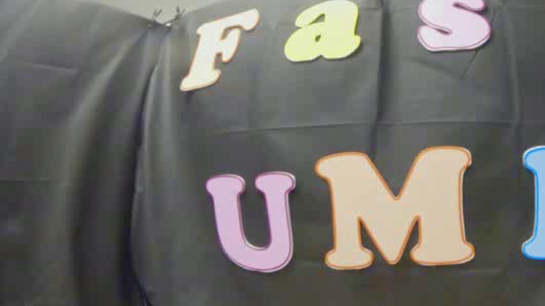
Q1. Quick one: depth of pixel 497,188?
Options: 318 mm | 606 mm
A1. 606 mm

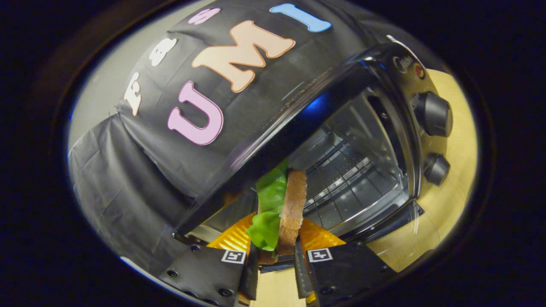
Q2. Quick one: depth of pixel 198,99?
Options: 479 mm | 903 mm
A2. 479 mm

